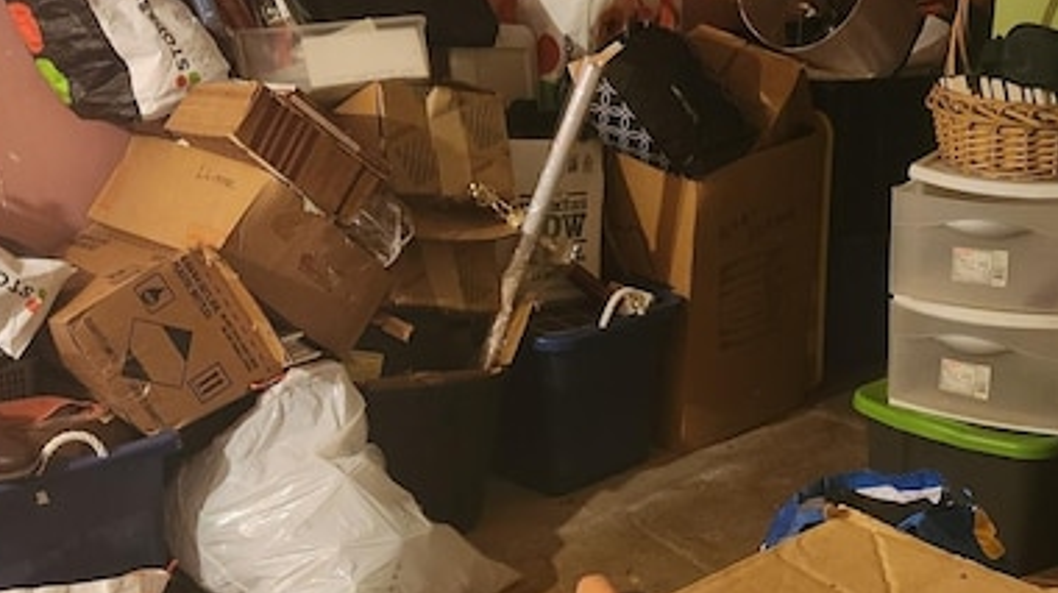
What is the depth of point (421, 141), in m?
3.215
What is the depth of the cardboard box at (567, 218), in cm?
355.8
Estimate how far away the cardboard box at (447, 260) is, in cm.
327.5
